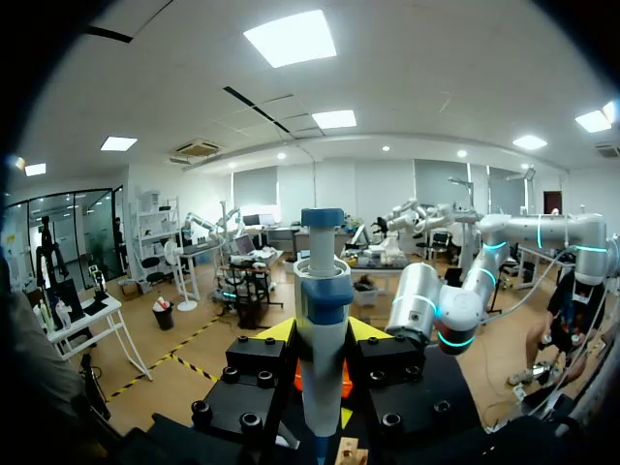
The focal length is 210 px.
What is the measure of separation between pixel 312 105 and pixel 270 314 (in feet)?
8.954

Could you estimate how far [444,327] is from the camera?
0.349 m

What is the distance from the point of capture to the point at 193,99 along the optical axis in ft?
5.055

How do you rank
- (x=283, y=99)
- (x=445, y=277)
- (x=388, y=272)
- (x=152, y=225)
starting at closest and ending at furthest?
(x=388, y=272), (x=283, y=99), (x=445, y=277), (x=152, y=225)

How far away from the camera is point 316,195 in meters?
5.398

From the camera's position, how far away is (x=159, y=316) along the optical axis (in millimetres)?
1724

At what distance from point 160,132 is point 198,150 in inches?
48.08

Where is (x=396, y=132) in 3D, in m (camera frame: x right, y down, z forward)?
(1.390, -1.994, 3.159)

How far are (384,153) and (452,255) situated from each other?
2.832m

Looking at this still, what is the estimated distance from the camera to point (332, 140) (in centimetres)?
353.1

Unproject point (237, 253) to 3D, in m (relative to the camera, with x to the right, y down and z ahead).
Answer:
(-0.880, 0.119, 2.087)

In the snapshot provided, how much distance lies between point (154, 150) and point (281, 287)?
3525 millimetres

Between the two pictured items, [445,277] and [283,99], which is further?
[445,277]

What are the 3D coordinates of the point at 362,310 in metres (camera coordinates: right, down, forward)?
(0.524, 0.834, 2.382)

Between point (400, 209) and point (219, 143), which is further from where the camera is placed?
point (219, 143)

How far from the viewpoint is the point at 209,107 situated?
182.7 cm

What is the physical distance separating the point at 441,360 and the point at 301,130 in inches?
141.63

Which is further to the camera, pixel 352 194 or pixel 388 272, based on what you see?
pixel 352 194

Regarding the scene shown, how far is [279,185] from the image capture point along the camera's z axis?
5593 millimetres

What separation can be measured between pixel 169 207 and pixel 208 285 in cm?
213.4

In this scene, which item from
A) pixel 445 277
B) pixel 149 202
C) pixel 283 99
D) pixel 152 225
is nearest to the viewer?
pixel 283 99

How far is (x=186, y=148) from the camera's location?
2.942 metres

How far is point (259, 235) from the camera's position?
17.853ft
